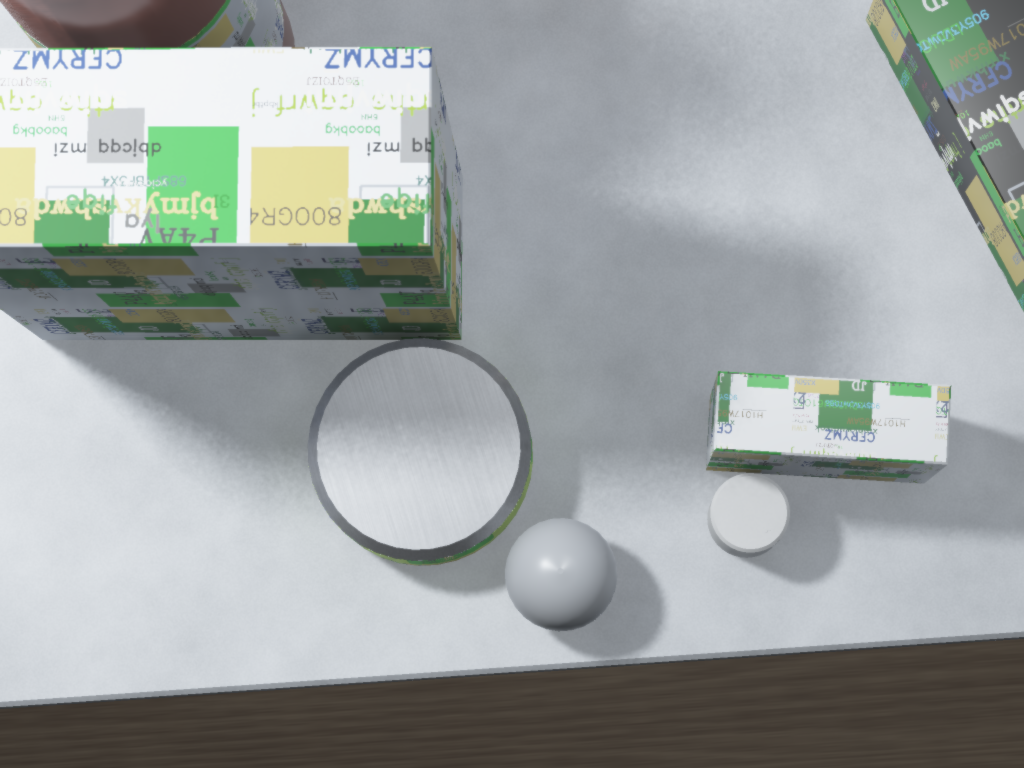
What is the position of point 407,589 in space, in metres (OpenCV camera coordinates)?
(-0.041, 0.080, 1.021)

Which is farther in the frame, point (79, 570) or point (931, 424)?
point (79, 570)

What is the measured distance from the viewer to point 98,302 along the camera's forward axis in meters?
0.949

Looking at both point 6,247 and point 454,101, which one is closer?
point 6,247

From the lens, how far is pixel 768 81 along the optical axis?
1043mm

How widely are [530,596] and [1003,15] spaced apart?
11.03 inches

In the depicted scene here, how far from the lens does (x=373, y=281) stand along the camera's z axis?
903mm

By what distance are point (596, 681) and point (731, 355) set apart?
0.857 m

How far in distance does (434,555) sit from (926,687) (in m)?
0.929

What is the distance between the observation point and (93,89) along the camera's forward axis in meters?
0.847

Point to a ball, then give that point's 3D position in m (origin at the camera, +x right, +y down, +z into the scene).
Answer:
(561, 574), at (0.018, 0.071, 0.977)

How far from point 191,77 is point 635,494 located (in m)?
0.272

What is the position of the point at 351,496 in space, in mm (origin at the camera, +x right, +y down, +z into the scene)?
(-60, 42, 991)

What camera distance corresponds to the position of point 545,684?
6.095 ft

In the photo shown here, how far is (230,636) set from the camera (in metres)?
1.020

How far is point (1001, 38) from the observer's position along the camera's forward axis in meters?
0.982

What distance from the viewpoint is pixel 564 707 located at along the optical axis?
1855mm

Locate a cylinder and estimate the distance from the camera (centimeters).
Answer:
(748,515), 99.0 centimeters

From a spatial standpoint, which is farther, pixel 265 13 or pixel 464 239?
pixel 464 239
